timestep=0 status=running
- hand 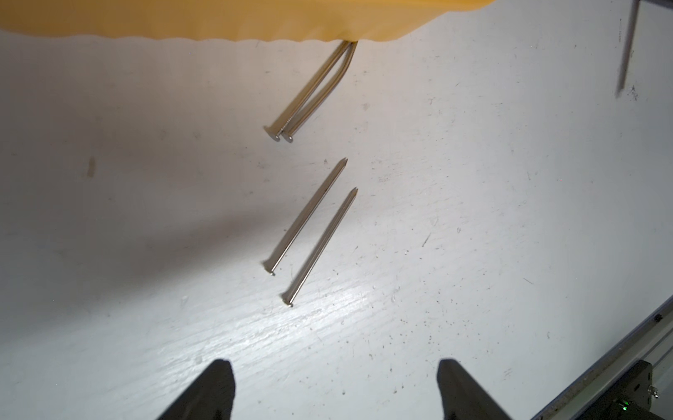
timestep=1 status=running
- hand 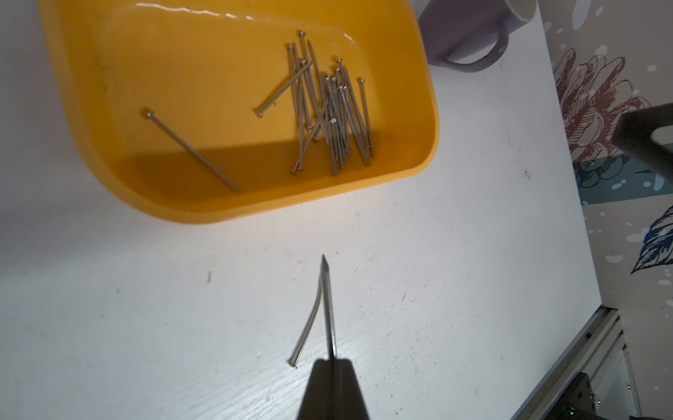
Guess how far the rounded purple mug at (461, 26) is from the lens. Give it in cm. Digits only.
29.3
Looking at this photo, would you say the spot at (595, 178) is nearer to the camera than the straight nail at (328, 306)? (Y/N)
N
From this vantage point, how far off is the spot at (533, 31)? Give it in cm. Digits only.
52.4
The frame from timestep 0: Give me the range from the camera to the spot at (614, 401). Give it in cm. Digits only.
33.0
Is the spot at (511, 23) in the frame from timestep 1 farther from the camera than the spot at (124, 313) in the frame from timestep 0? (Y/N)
Y
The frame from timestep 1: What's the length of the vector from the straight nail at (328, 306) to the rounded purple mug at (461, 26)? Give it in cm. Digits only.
29.7
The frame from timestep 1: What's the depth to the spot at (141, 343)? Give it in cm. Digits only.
17.5
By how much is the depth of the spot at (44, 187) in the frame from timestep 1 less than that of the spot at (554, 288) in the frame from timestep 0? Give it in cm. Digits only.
11.4
